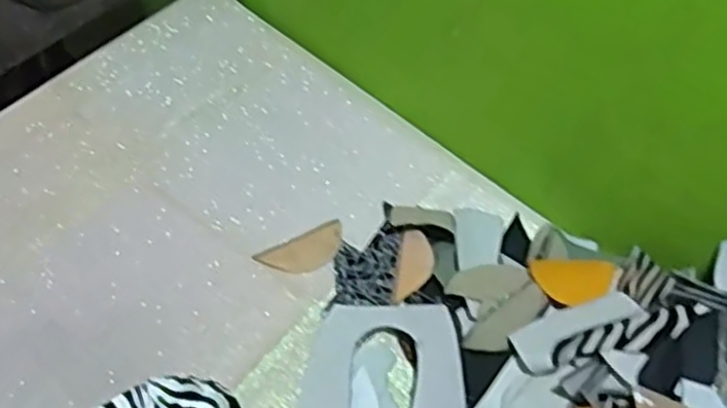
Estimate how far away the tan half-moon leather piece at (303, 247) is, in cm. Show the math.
Endpoints: (255, 261), (340, 223)
Real size ~ 10.2 cm
Size in pixels = sqrt((340 - 255)**2 + (261 - 223)**2) = 93 px
Focal length ~ 750 px
Depth = focal length * real size / size in pixels = 750 * 10.2 / 93 = 82.3 cm
